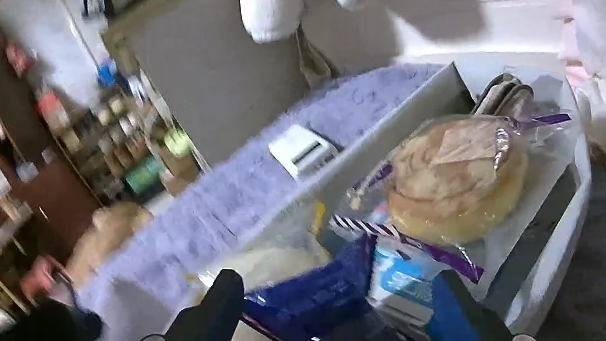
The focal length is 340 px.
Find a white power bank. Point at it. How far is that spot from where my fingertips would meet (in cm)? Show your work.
Where the fingertips would meet: pixel (342, 281), depth ≈ 12.9 cm
White power bank: pixel (301, 148), depth ≈ 48.3 cm
Ahead = object depth - fingertip depth = 48.3 - 12.9 = 35.4 cm
Right of the fingertips ≈ -5.5 cm
Down from the fingertips ≈ -9.1 cm
Straight-line distance = √(ahead² + right² + down²) = √(35.4² + (-5.5)² + (-9.1)²) = 37.0 cm
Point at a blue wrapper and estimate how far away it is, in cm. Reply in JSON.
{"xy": [321, 300], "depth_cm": 14.9}
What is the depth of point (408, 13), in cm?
50.1
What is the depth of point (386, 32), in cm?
56.8
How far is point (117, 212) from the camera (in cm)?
140.6
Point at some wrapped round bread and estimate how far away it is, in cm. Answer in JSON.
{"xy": [454, 184], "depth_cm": 17.0}
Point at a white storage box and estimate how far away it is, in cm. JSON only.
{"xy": [572, 211], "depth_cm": 13.5}
